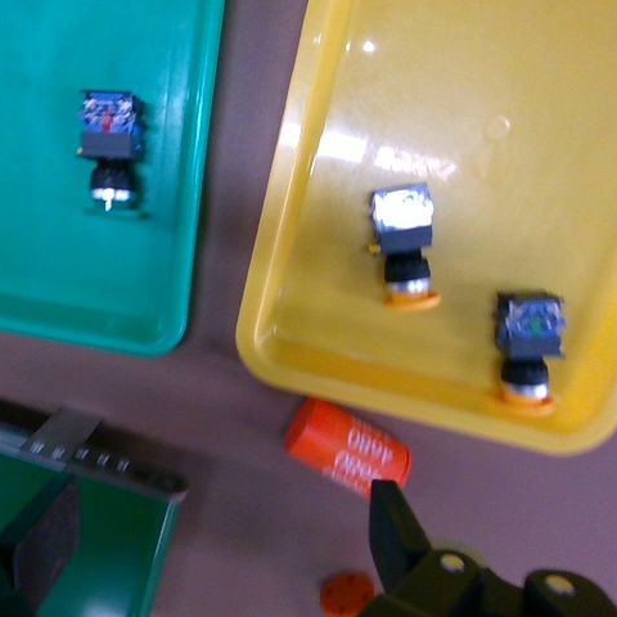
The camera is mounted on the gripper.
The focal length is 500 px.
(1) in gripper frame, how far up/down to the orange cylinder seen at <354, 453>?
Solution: down: 6.0 cm
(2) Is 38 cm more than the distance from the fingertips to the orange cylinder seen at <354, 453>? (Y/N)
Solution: Y
